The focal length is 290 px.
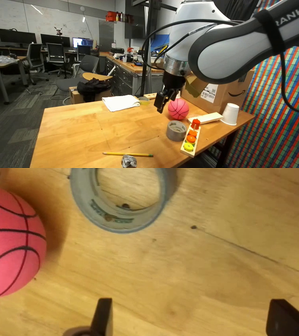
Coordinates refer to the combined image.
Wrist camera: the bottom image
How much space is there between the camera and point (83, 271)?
378 millimetres

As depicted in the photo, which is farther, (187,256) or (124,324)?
(124,324)

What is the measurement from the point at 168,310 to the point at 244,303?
9.3 centimetres

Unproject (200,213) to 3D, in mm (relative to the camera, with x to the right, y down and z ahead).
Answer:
(53, -40, 307)

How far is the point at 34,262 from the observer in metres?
0.31

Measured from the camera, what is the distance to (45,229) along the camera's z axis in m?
0.36

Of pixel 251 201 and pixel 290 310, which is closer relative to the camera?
pixel 290 310

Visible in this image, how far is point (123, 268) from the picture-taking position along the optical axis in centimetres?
36.2

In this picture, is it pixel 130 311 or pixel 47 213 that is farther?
pixel 130 311

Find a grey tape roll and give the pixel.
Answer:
[123, 182]

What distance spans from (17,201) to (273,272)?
282 mm

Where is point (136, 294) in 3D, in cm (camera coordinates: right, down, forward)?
(-1.8, 5.5, 37.6)

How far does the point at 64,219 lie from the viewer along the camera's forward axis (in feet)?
1.14

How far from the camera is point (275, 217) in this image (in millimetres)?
293

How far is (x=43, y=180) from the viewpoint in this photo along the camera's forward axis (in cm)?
33.1

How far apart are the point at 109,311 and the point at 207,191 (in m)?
0.20

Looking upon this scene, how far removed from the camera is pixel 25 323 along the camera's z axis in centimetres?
45.5

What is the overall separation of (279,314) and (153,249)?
20.3 centimetres
